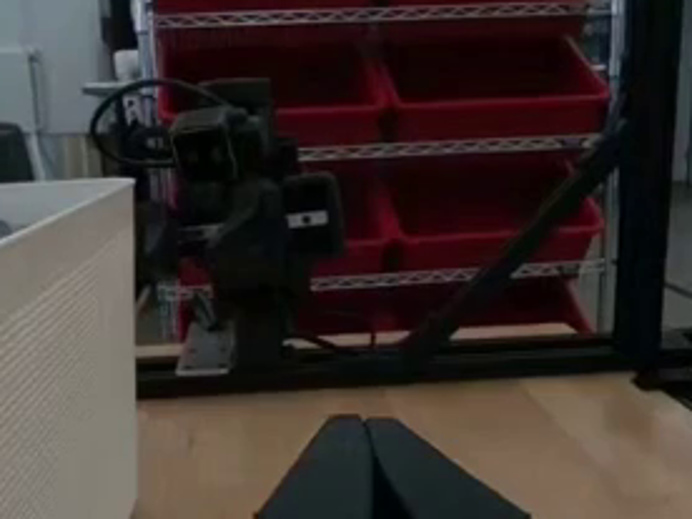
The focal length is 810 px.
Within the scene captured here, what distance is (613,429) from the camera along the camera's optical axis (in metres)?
0.648

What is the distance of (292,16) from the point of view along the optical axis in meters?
1.616

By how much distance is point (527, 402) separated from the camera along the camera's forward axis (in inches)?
27.91

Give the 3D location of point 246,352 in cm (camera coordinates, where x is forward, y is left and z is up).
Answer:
(77.2, 9.6, -9.0)

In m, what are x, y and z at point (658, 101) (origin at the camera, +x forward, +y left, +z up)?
(0.722, -0.268, 0.135)

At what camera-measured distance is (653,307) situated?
772 millimetres

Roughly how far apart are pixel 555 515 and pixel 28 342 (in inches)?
13.68

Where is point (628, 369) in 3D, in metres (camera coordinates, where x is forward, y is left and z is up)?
(0.782, -0.268, -0.106)

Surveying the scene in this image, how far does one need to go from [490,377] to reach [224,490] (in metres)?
0.315

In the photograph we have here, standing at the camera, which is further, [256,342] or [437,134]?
[437,134]

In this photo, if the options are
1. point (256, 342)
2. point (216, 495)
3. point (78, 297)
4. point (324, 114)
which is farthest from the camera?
point (324, 114)

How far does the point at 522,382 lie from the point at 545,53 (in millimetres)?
1358

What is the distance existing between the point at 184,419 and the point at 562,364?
1.183 ft

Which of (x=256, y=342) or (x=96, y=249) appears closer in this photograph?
(x=96, y=249)

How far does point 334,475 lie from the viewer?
0.275ft

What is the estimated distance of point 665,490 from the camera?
54.4cm

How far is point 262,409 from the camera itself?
708mm

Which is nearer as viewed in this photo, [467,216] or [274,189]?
[274,189]

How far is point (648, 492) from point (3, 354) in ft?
1.407

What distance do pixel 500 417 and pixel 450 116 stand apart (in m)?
1.334

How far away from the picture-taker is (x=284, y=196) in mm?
594

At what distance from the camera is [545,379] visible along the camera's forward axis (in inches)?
30.20

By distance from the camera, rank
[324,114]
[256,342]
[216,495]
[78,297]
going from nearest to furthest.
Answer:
[78,297]
[216,495]
[256,342]
[324,114]
